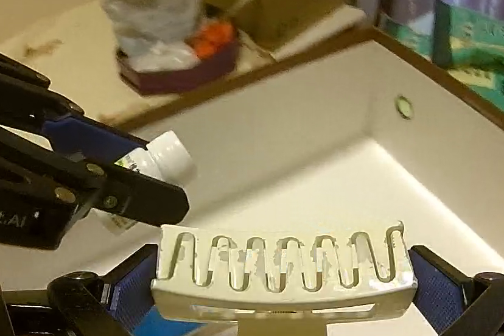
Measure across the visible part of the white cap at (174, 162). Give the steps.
True size ≈ 2.1 cm
Edges: (159, 136), (185, 182)
Size in pixels = sqrt((185 - 159)^2 + (182 - 136)^2) = 53 px
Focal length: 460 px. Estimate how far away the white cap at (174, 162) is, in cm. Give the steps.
Depth = focal length * true size / size in pixels = 460 * 2.1 / 53 = 18.2 cm
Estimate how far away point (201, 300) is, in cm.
12.1
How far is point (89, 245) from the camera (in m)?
0.327
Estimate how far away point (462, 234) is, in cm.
33.6
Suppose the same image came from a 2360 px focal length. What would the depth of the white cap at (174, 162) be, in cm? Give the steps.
Depth = focal length * true size / size in pixels = 2360 * 2.1 / 53 = 93.5 cm
